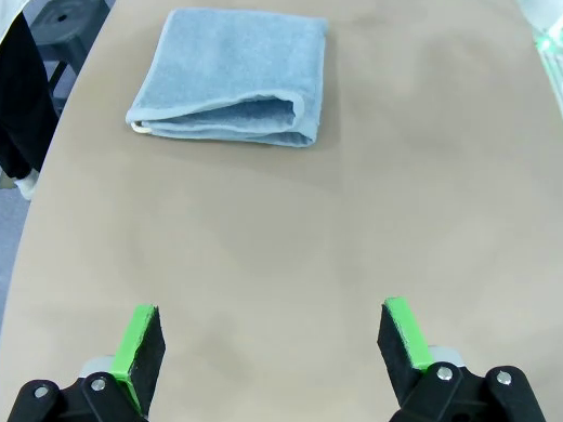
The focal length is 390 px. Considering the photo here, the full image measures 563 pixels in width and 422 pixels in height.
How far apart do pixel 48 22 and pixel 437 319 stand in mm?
1435

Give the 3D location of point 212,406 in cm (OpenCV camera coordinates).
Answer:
(-5.4, 15.5, 28.3)

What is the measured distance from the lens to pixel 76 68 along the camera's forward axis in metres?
1.152

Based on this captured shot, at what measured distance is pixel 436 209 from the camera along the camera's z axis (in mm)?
349

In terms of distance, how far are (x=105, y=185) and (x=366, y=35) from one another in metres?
0.337

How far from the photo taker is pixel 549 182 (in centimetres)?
36.4

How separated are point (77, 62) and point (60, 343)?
113.6cm

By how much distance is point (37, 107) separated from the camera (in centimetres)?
81.6

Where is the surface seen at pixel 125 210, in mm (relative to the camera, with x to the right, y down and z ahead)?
(-144, 0, 342)

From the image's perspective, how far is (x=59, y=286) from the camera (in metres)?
0.314

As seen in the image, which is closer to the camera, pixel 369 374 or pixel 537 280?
pixel 369 374

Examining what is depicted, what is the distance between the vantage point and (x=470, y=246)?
1.104 ft

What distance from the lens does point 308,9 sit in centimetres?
44.5

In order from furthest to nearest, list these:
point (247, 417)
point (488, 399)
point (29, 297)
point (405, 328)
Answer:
point (29, 297) → point (247, 417) → point (405, 328) → point (488, 399)

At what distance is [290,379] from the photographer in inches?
11.52

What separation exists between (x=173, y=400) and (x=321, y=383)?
0.119 meters

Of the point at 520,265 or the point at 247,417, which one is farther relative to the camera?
the point at 520,265

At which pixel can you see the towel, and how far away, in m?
[232, 77], 0.397 m
